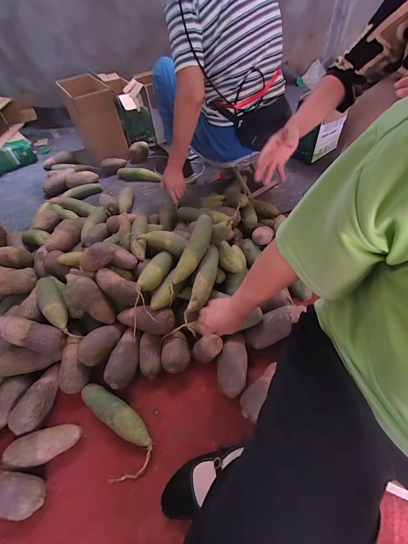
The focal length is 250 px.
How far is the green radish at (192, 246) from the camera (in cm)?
68.6
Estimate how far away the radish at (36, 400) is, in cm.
61.2
